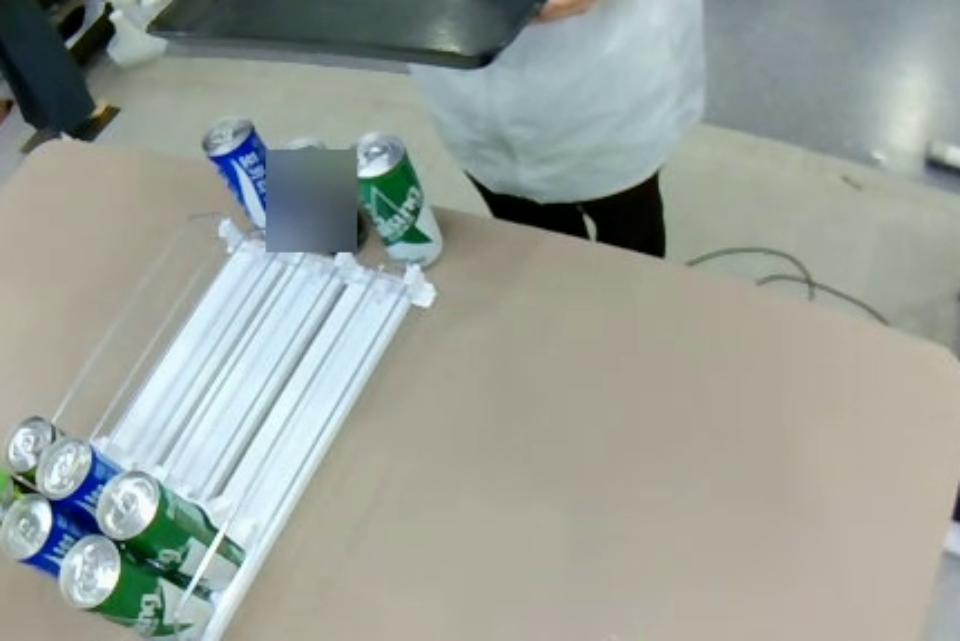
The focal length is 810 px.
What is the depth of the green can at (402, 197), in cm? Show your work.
True size ≈ 5.0 cm
Opposite edges: (369, 212), (423, 189)
Size in pixels = √((423 − 369)² + (212 − 189)²) = 59 px
Depth = focal length × true size / size in pixels = 810 × 5.0 / 59 = 68.6 cm
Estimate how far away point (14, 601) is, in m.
0.710
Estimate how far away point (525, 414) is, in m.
0.636
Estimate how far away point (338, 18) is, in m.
0.629
